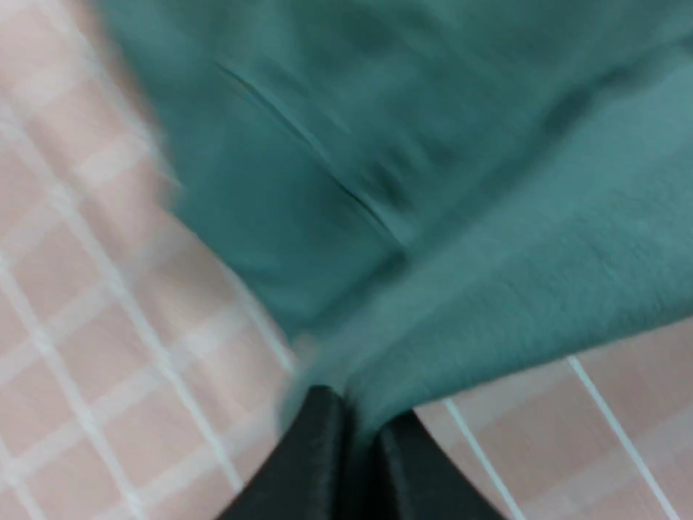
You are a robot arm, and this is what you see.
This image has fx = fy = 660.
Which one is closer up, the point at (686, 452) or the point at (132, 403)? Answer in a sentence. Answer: When the point at (686, 452) and the point at (132, 403) are compared by distance to the camera, the closer is the point at (686, 452).
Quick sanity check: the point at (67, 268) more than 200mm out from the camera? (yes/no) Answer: Yes
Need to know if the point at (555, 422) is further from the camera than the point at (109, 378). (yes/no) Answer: No
